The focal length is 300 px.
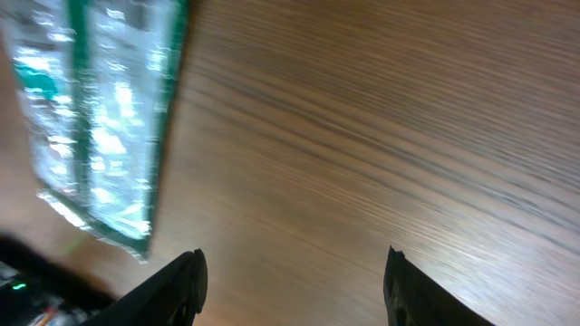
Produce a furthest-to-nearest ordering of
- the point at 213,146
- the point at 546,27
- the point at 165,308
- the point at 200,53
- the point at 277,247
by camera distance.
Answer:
1. the point at 277,247
2. the point at 213,146
3. the point at 200,53
4. the point at 546,27
5. the point at 165,308

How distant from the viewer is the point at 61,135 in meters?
0.230

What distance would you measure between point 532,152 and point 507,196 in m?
0.025

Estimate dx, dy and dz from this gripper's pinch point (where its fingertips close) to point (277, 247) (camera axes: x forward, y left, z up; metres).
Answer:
(0.131, 0.007, -0.031)

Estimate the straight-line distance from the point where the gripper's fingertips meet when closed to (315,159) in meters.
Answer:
0.092

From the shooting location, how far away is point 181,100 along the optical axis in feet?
0.638

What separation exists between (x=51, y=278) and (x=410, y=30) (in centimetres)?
51.8

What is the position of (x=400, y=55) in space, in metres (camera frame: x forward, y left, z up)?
(0.136, -0.052, 0.050)

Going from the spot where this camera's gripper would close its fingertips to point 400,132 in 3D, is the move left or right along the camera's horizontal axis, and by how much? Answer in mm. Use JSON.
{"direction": "right", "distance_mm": 59}

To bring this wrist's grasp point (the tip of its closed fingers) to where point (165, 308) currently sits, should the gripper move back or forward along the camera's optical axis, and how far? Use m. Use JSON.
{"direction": "back", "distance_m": 0.023}

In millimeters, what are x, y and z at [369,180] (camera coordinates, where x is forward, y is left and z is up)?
(171, -48, -11)

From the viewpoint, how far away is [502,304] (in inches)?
6.94

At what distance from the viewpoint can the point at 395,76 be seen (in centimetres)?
14.1

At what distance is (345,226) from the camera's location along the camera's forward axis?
0.631 ft

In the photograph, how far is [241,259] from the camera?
0.248 meters

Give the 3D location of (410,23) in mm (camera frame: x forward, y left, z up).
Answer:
(129, -54, 61)

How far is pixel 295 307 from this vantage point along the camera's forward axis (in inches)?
9.87

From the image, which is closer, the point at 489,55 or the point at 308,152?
the point at 489,55

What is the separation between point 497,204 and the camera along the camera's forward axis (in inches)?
5.91

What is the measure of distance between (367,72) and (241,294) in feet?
0.740

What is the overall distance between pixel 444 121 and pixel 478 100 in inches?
0.66

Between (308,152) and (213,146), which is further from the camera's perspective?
(213,146)

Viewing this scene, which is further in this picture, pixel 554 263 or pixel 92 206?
pixel 92 206

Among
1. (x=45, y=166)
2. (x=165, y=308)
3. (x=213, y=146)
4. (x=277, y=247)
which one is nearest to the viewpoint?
(x=165, y=308)

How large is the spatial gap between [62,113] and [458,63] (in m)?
0.260

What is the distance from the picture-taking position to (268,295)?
25.7 centimetres

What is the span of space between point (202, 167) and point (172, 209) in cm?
6.3
